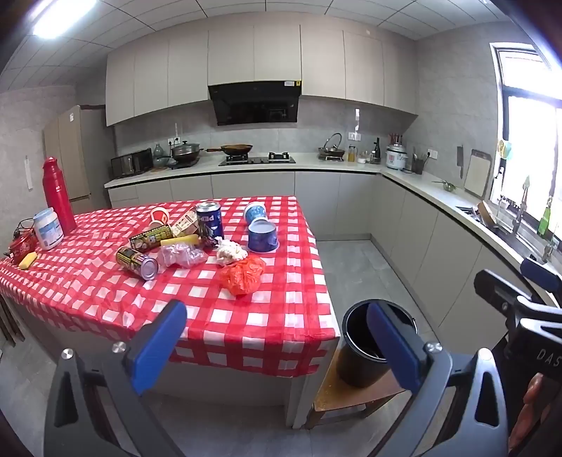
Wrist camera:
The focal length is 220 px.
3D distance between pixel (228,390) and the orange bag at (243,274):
685 mm.
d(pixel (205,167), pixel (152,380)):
2117 mm.
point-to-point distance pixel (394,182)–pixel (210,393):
2074 mm.
